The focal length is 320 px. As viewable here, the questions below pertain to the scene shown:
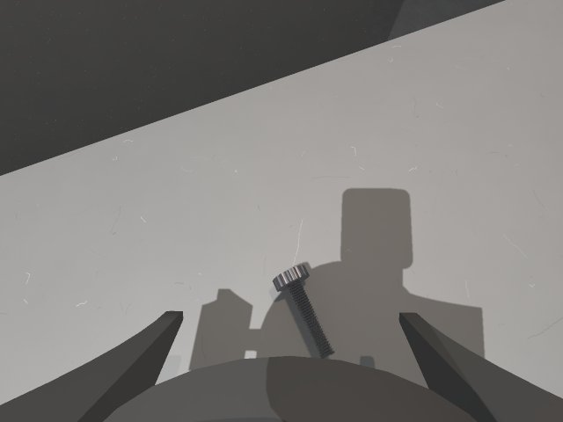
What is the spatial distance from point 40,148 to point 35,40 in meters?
0.234

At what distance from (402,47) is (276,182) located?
150mm

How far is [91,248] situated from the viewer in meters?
0.189

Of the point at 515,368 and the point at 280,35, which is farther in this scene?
the point at 280,35

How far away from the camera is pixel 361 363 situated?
15.9 cm

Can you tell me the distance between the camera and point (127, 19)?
48.5cm

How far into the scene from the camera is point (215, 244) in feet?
0.612

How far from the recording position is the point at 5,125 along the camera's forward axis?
55.3 cm

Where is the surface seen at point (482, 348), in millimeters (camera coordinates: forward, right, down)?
(160, 102, 70)

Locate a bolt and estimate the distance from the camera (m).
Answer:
(303, 305), 0.159 m

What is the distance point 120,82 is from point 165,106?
0.102 metres

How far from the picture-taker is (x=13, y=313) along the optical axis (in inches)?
6.91

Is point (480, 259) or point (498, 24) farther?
point (498, 24)

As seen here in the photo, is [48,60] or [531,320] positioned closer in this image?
[531,320]

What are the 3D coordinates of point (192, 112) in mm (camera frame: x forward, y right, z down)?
(226, -64, -70)

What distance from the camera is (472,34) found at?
9.68 inches

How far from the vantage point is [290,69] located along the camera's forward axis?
2.304ft

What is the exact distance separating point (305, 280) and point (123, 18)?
0.518 metres
